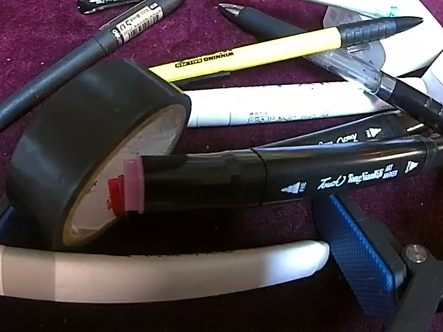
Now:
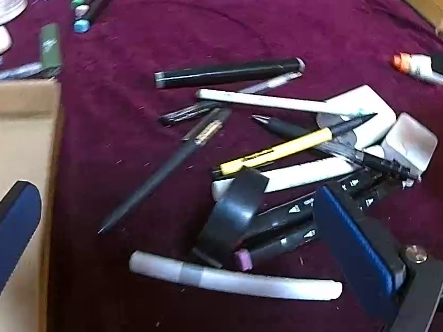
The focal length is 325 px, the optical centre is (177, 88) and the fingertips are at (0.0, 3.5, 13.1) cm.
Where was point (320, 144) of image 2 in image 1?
[321, 55]
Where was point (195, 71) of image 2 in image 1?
out of view
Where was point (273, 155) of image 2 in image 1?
[233, 61]
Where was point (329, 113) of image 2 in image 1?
[346, 8]
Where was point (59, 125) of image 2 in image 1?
out of view
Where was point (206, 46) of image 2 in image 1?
out of view
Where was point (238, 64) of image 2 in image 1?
out of view
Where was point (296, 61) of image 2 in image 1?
out of view
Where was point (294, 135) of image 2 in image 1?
[278, 34]
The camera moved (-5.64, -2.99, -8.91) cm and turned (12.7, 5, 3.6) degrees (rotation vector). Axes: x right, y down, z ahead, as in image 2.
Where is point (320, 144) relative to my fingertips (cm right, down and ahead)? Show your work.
Same point in image 1: (321, 55)
Lens distortion: too large to triangulate
Depth by eye ~ 22.1 cm
Right of the camera ~ 10.6 cm
Down from the camera ~ 4.2 cm
From the fingertips = (right, down, depth) - fingertips = (10.6, 4.2, 22.1) - (0.0, 3.5, 13.1) = (10.6, 0.7, 9.0) cm
If I closed now, would that point be between the fingertips? no
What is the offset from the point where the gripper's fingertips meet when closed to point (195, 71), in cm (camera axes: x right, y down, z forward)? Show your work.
Same point in image 1: out of view, so can't triangulate
Depth by eye ~ 28.8 cm
Right of the camera = (x - centre x) * depth / focal length = (195 - 177) * 28.8 / 325 = 1.6 cm
Down from the camera = (y - centre y) * depth / focal length = (71 - 88) * 28.8 / 325 = -1.5 cm
From the fingertips = (right, down, depth) - fingertips = (1.6, -1.5, 28.8) - (0.0, 3.5, 13.1) = (1.6, -5.0, 15.7) cm
If I closed now, would that point be between the fingertips? no
